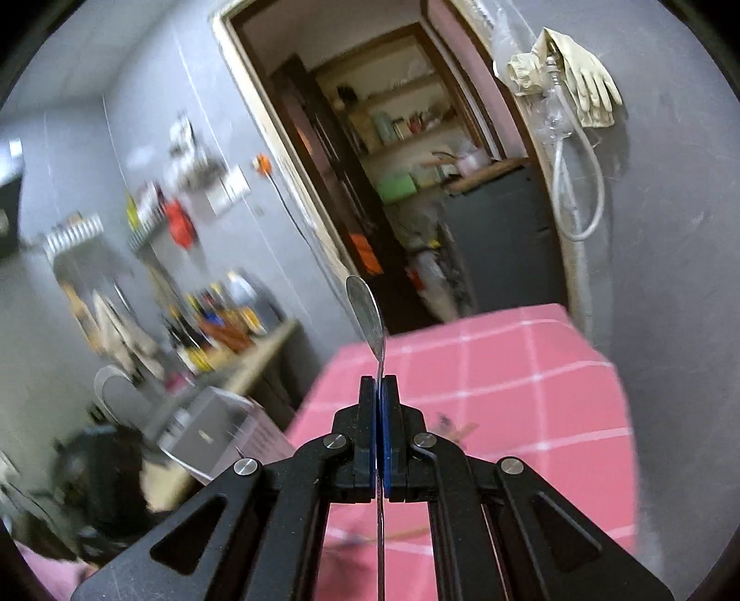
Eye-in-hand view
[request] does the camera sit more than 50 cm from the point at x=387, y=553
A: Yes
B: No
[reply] B: No
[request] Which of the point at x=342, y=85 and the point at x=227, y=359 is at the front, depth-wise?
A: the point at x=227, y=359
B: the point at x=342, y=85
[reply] A: the point at x=227, y=359
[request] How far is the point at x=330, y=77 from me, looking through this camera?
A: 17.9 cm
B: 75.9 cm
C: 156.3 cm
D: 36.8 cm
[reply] C: 156.3 cm
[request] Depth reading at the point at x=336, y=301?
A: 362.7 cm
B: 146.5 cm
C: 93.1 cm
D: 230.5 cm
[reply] C: 93.1 cm
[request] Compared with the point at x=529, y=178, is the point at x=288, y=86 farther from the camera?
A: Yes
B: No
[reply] A: Yes
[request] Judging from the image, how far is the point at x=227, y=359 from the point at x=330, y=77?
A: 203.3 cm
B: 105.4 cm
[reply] A: 203.3 cm
